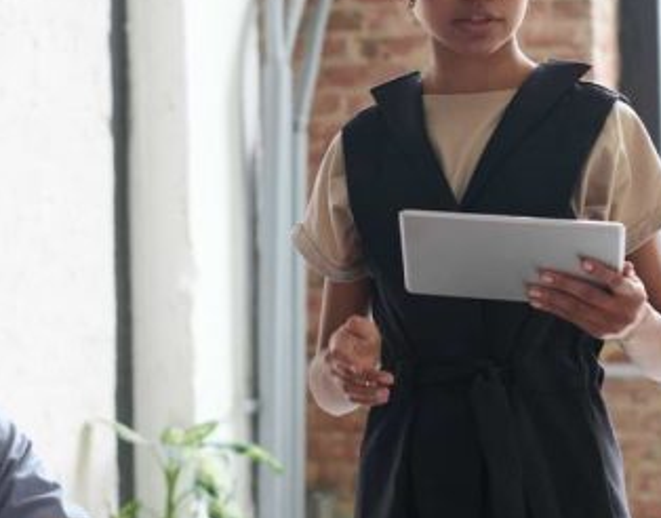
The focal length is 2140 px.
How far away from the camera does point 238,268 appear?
5.51m

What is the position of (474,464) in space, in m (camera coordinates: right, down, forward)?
(0.19, 0.27, 2.86)

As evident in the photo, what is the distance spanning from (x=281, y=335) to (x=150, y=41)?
2.67 feet

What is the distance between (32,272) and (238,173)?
89 centimetres

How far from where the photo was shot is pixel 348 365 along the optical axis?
289 centimetres

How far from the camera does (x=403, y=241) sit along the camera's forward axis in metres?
2.74

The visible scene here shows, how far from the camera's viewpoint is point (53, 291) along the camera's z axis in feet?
16.1

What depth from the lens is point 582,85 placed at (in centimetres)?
297

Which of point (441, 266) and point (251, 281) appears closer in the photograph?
point (441, 266)

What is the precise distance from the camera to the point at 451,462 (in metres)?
2.87

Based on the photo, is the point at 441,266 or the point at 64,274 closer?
the point at 441,266

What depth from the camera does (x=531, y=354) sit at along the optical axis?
287cm

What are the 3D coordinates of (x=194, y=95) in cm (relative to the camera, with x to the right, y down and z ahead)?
(-33, -40, 526)

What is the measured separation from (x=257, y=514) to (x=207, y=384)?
421 mm

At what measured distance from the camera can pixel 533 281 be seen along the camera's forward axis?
2734 mm

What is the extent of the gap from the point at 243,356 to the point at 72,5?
1.06 meters

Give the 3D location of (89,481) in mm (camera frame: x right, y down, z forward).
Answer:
(-565, 521, 5029)

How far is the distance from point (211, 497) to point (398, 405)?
90.2 inches

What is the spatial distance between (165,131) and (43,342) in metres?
0.68

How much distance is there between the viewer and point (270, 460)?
17.2 ft
